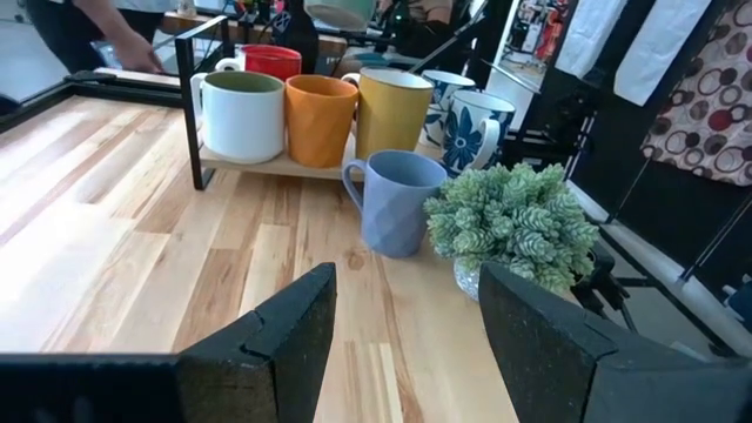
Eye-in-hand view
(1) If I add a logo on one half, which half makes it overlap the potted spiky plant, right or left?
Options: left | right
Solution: right
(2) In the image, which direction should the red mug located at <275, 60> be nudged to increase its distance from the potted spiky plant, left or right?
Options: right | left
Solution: left
